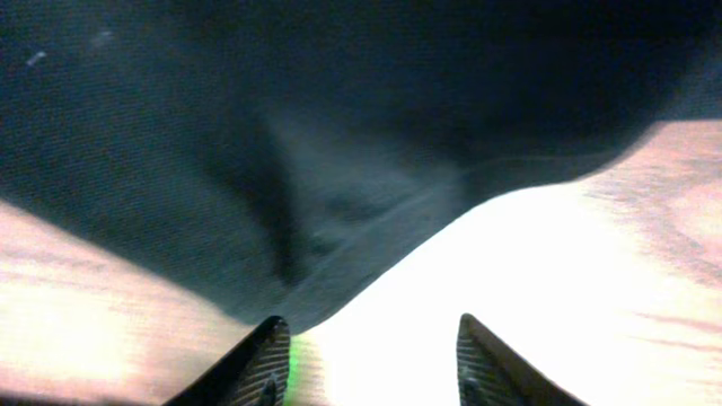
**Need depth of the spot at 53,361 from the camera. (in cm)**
The spot at 53,361 sits about 20.1 centimeters away.

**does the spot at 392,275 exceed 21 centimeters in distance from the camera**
no

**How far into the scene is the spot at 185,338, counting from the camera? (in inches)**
Close to 6.6 inches.

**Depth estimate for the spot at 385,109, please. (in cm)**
It's about 8.4 centimeters away.

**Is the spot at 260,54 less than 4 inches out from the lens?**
yes

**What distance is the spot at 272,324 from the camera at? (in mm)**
I'd estimate 85 millimeters.

